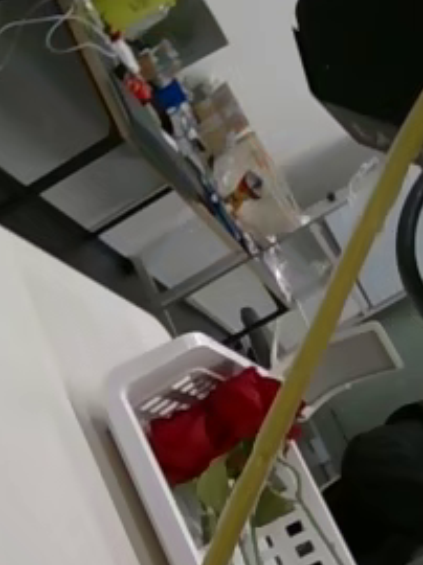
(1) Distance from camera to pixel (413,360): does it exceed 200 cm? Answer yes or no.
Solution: yes
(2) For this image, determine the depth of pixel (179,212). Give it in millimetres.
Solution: about 3839 mm
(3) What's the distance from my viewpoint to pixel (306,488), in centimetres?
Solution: about 90.6 cm
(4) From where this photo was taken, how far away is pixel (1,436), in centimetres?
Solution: about 58.0 cm
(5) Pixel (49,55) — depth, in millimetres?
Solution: about 2667 mm
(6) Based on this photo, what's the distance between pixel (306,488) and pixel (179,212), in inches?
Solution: about 117.9 in
